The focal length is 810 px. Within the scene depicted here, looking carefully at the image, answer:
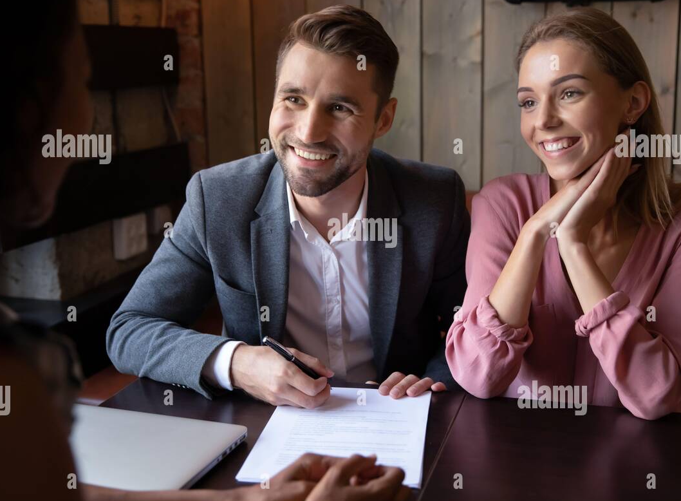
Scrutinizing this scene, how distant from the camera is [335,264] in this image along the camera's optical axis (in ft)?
5.28

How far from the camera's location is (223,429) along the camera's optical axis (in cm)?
111

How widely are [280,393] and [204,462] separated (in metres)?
0.22

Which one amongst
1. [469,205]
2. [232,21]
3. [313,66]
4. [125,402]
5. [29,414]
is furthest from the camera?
[232,21]

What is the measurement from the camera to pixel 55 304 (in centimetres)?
214

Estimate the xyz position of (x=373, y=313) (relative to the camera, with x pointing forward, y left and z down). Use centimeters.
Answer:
(159, -7, 13)

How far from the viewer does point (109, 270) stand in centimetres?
238

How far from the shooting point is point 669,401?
1.17 meters

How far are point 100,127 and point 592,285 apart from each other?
1.46 m

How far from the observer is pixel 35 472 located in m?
0.58

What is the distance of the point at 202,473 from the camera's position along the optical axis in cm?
102

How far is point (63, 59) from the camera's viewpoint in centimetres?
54

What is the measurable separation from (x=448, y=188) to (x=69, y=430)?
3.90 feet

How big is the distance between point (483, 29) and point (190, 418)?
1585 mm

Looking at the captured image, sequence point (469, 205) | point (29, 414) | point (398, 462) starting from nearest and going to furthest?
point (29, 414)
point (398, 462)
point (469, 205)

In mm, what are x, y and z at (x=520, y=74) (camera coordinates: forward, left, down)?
(1501, -335, -328)

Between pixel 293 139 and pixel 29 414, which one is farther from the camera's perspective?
pixel 293 139

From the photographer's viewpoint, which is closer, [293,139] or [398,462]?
[398,462]

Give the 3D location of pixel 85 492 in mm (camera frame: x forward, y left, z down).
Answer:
(867, 272, 259)

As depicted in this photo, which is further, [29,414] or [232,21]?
[232,21]

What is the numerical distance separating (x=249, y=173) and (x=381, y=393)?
60cm

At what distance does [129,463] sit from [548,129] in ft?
2.92

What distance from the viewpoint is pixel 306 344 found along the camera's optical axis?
1.63m
